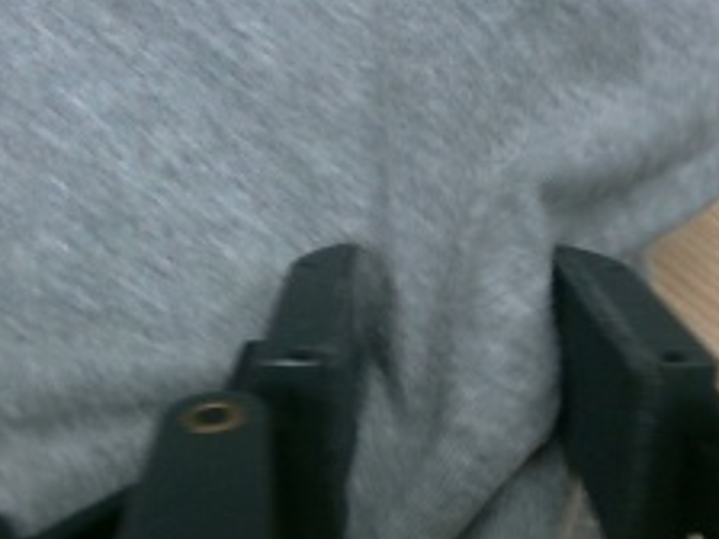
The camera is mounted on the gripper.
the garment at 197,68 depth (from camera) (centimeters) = 9.2
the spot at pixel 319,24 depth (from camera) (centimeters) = 9.3
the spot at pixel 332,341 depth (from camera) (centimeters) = 7.4
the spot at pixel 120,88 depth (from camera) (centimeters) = 9.1
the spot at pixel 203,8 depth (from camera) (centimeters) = 9.2
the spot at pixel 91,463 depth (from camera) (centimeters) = 8.0
